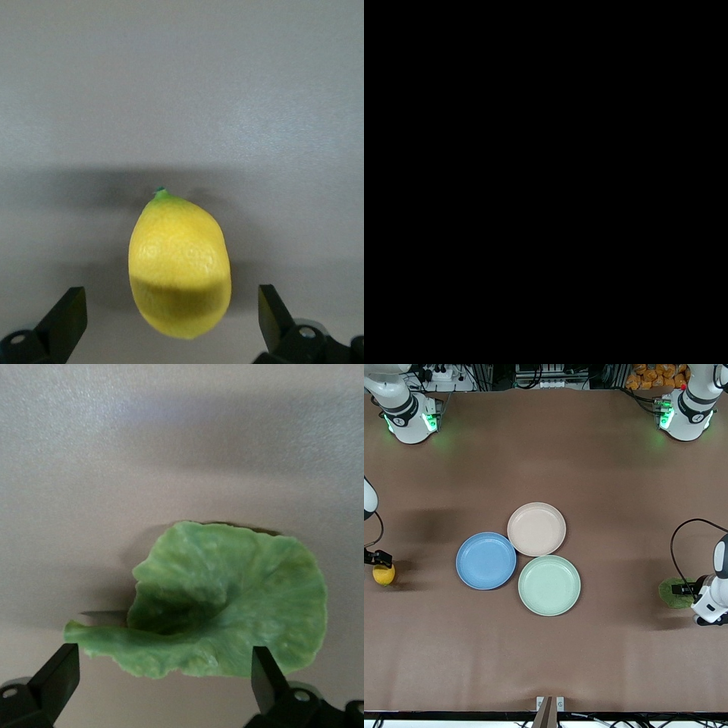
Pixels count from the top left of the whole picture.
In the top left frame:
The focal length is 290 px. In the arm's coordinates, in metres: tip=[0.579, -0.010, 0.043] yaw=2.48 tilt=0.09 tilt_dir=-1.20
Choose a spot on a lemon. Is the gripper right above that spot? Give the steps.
Lemon: at (178, 265)
Where the gripper would land: (172, 290)
Gap right in the picture ≈ 0.004 m
Gap up in the picture ≈ 0.019 m
Picture right, in the arm's axes = (cos(yaw), sin(yaw)) = (cos(2.48), sin(2.48)) = (-0.789, 0.614)
Picture up, in the arm's axes = (-sin(yaw), cos(yaw)) = (-0.614, -0.789)
Move = gap right × picture right + gap up × picture up = 0.004 × (-0.789, 0.614) + 0.019 × (-0.614, -0.789) = (-0.015, -0.013) m
Goal = tip + move = (0.579, -0.010) + (-0.015, -0.013) = (0.564, -0.023) m
Length of the move = √((-0.015)² + (-0.013)²) = 0.01985 m
Lined up (within 0.02 m)? 0.01985 < 0.02, so yes
